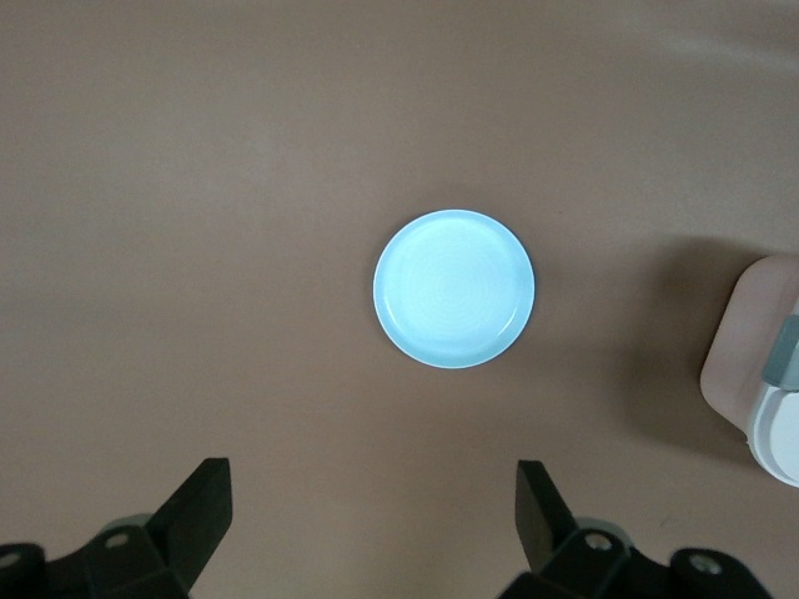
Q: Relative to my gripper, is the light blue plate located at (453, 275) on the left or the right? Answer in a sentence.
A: In this image, the light blue plate located at (453, 275) sits on the gripper's right.
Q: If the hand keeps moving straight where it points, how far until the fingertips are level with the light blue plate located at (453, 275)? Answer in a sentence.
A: Measured along the approach axis, the fingertips are short of the light blue plate located at (453, 275) by 0.414 m.
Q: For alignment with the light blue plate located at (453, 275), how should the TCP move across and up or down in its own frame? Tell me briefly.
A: Move 0.069 m to the right and 0.061 m up.
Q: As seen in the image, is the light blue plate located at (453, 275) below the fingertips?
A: No.
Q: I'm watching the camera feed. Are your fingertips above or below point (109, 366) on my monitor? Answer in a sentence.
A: In the image, the fingertips are below point (109, 366).
